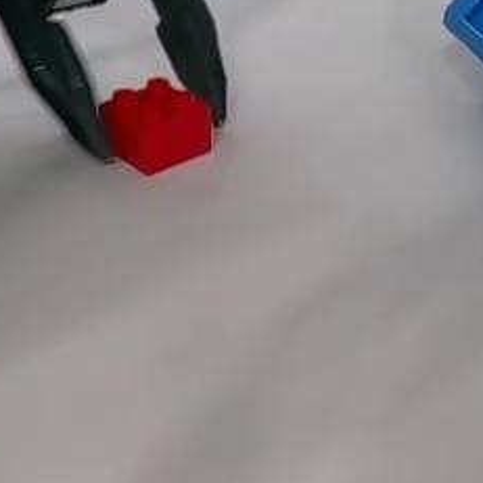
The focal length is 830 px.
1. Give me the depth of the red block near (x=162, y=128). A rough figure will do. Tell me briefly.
Looks like 12 inches.
